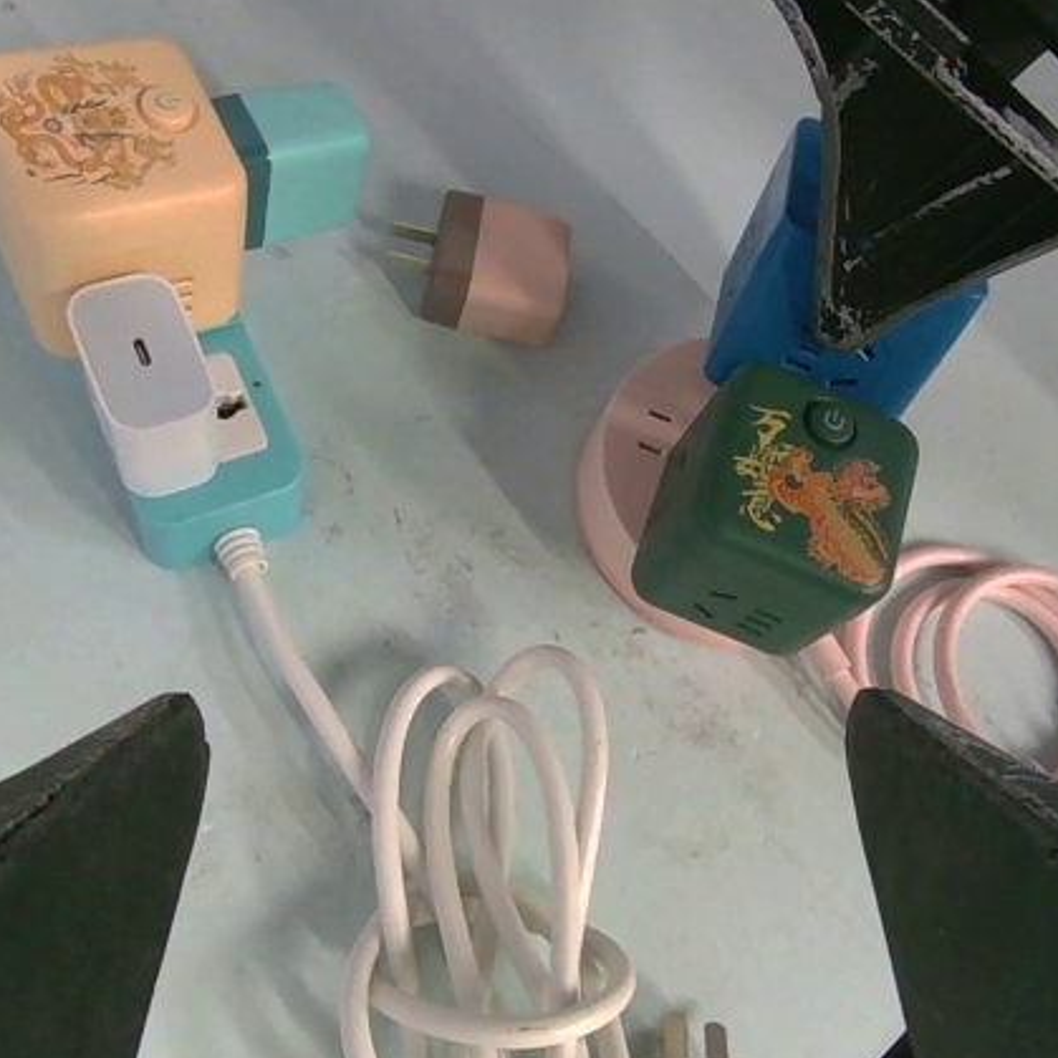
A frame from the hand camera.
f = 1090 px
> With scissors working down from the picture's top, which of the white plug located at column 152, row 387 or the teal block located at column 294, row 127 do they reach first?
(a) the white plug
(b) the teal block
(b) the teal block
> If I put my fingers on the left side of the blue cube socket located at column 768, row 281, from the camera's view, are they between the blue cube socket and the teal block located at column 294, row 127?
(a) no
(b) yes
(b) yes
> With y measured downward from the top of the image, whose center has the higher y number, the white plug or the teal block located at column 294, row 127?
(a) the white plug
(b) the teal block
(a) the white plug
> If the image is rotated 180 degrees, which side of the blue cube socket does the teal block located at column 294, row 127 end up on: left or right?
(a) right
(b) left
(a) right
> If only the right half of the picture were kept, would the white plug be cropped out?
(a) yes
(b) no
(a) yes
